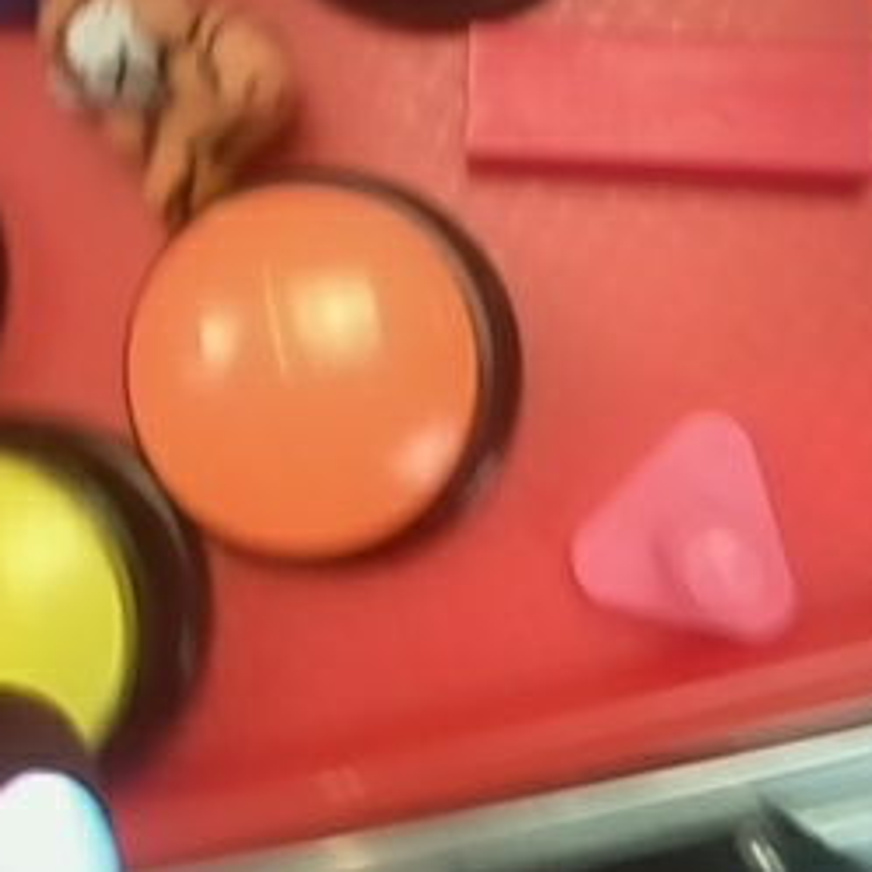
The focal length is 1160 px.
[request] Estimate depth: the orange button at (309, 348). Report lengths in cm. Leave out the unit.
[reply] 23.5
[request] width of the orange button at (309, 348)? Report lengths in cm. Leave out the unit.
[reply] 7.6
